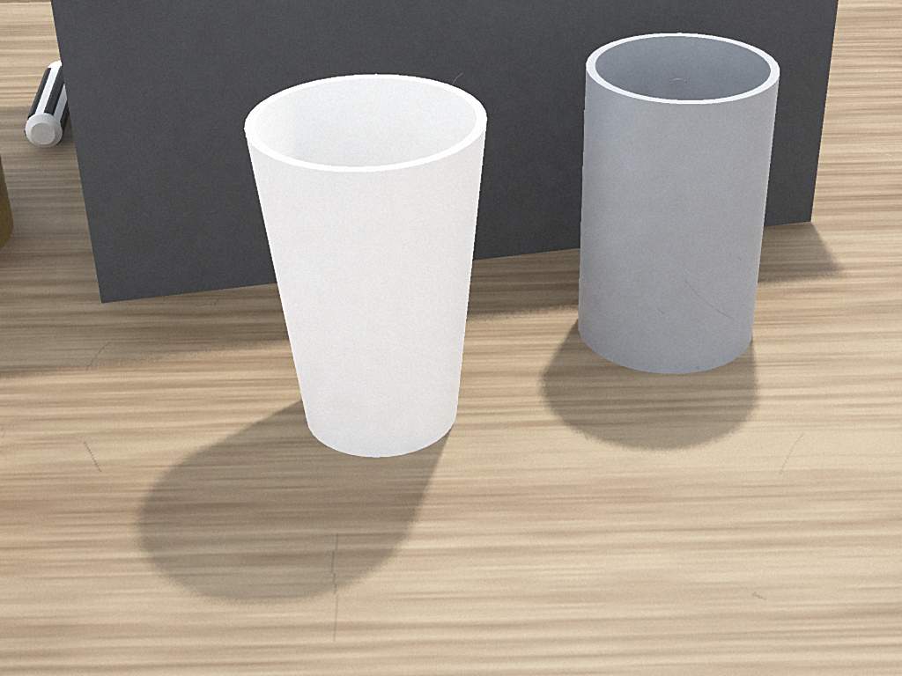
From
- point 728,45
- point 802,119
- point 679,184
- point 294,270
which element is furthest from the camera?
point 802,119

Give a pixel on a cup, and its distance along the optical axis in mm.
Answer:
(372, 249), 439 mm

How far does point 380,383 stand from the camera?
47.1 centimetres

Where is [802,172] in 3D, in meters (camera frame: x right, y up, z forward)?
(0.148, 0.070, 0.616)

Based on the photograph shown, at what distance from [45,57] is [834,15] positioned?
0.445 meters

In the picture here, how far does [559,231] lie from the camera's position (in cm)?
60.7

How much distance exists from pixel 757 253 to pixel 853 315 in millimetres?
64

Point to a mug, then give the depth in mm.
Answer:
[674, 199], 494 mm

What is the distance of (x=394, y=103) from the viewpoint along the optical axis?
0.487 m

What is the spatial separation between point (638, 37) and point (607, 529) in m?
0.184

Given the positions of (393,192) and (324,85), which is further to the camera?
(324,85)

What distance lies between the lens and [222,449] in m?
0.496

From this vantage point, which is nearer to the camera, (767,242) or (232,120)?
(232,120)

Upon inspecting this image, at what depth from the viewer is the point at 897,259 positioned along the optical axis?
0.600 metres

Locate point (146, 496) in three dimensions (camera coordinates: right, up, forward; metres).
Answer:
(-0.099, -0.052, 0.475)

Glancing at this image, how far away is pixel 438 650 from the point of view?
1.352 ft

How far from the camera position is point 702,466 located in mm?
483

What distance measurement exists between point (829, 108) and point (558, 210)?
0.205 metres

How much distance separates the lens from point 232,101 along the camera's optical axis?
549 millimetres
